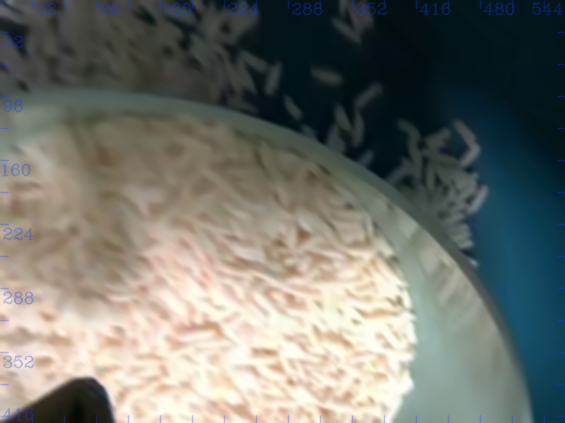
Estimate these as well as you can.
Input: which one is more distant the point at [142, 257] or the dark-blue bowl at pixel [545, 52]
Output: the point at [142, 257]
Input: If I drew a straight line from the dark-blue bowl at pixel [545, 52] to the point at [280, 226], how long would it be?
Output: 6.2 cm
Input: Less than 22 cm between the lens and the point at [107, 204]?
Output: yes
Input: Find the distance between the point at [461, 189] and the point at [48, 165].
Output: 8.1 cm
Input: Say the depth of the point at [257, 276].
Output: 14.0 cm
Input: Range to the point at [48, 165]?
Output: 13.6 cm
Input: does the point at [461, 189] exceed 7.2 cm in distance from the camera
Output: yes
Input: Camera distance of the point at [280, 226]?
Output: 13.7 cm
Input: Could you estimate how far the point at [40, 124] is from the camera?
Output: 13.4 cm
